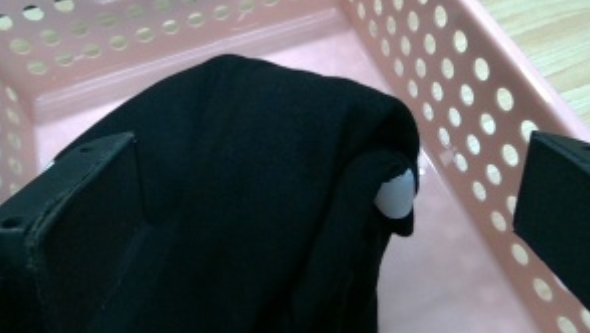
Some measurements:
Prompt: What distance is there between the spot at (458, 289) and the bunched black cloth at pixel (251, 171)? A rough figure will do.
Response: ~122 mm

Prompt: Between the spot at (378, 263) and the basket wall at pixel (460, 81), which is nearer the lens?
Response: The spot at (378, 263)

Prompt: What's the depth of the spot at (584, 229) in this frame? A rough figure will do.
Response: ~80 mm

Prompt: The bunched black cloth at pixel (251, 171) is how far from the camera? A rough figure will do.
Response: ~120 mm

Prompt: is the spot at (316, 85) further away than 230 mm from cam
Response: No

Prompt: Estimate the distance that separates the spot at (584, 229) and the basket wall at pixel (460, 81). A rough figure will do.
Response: ~109 mm

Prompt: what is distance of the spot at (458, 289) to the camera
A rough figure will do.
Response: ~191 mm

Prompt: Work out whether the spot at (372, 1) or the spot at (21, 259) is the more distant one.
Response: The spot at (372, 1)

